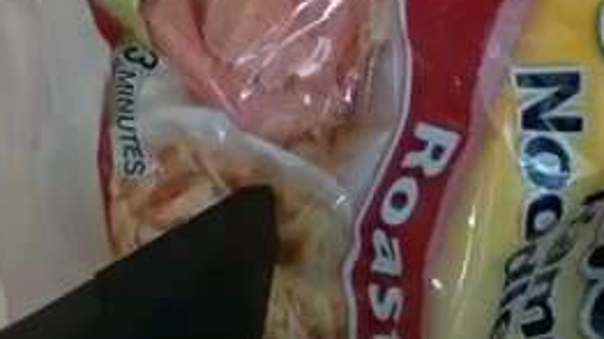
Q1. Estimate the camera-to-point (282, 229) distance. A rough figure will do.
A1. Around 10 centimetres

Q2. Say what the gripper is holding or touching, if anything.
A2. Possibly the noodle packet; contact isn't clear

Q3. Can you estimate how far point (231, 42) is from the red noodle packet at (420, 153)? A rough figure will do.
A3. Around 3 centimetres

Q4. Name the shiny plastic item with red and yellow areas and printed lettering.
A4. A packet of instant noodles

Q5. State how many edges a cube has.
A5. A cube has twelve edges.

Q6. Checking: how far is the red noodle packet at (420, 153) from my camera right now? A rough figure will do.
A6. Around 9 centimetres

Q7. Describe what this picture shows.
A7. A close-up, sideways view of a shiny instant noodle packet with red and yellow areas and food pictures, with a dark gripper finger in front of it.

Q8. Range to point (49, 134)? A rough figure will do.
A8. Around 14 centimetres

